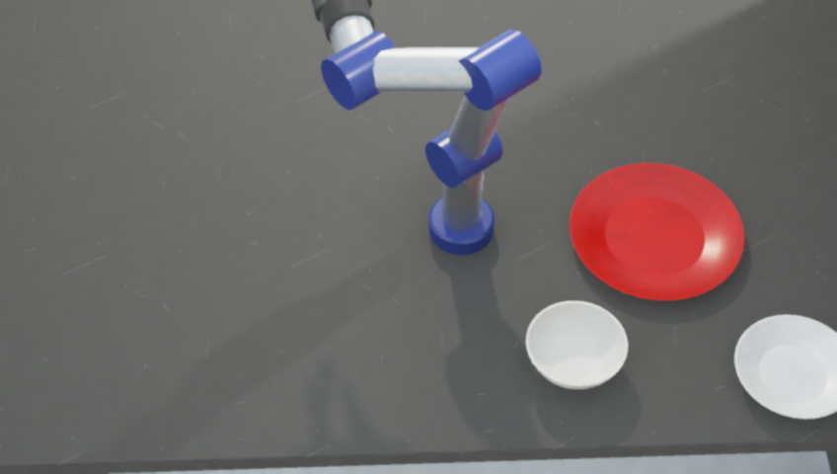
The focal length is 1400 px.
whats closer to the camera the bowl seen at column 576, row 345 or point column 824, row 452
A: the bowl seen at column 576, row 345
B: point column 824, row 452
A
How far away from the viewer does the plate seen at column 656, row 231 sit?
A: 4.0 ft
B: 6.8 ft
B
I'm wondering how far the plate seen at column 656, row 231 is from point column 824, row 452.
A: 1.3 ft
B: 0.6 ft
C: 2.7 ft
C
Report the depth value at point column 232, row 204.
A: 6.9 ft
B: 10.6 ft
A
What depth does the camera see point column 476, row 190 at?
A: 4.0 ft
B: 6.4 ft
B
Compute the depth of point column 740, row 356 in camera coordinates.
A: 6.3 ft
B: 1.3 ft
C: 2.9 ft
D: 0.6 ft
A
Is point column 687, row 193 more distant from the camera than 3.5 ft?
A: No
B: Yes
B
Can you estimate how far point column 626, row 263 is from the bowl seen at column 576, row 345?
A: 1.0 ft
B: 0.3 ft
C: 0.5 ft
C
